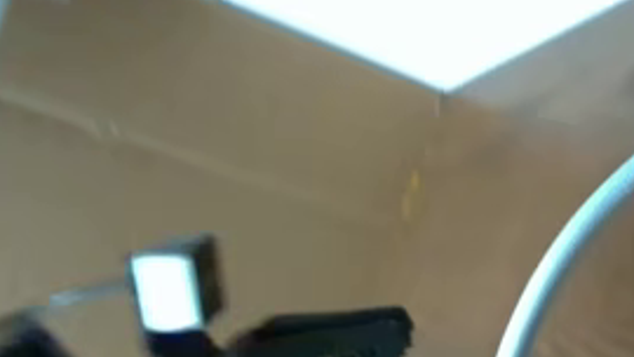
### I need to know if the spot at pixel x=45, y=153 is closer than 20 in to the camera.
no

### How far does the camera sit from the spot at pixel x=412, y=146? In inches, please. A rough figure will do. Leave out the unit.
45

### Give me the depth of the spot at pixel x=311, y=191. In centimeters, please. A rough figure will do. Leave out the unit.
111

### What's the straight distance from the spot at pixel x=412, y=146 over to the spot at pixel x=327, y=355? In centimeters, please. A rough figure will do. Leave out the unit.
80

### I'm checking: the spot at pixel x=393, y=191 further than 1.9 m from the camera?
no

